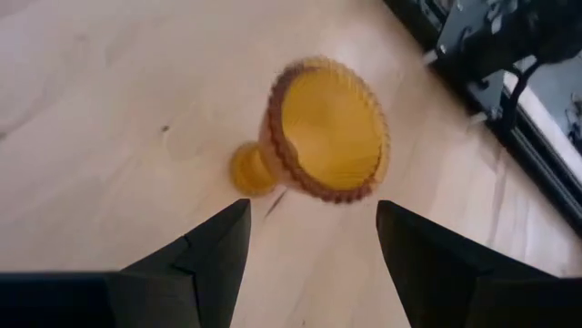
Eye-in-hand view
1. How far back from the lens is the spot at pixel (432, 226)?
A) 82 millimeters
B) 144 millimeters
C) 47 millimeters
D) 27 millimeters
A
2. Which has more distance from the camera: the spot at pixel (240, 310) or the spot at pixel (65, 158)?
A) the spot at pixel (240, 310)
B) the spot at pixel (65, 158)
A
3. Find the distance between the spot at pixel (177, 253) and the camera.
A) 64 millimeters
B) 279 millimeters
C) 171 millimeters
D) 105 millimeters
A
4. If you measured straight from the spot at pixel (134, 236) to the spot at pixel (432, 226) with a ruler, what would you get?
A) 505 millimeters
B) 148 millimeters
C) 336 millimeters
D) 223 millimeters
B
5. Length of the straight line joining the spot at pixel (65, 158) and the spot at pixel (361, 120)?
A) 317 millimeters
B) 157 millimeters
B
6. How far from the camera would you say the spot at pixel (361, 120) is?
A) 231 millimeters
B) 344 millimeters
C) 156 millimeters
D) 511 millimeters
C
